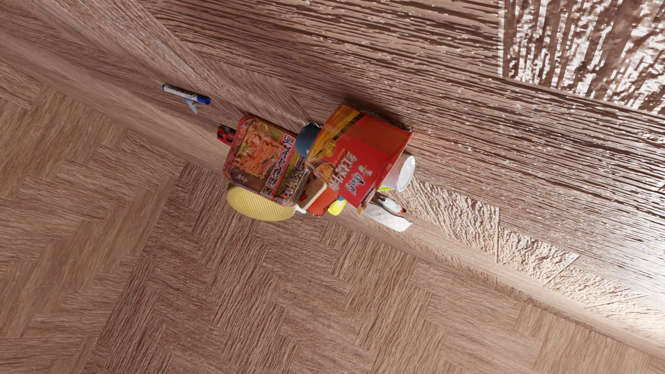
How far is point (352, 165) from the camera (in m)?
0.62
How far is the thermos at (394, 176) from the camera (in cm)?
84.0
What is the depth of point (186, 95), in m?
1.08
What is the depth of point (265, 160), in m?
1.03
